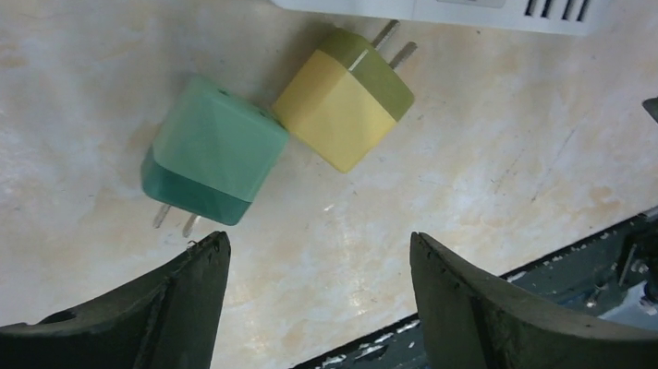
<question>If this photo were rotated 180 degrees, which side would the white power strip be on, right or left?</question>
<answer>left</answer>
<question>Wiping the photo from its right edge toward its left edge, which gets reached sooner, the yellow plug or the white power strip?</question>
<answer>the white power strip</answer>
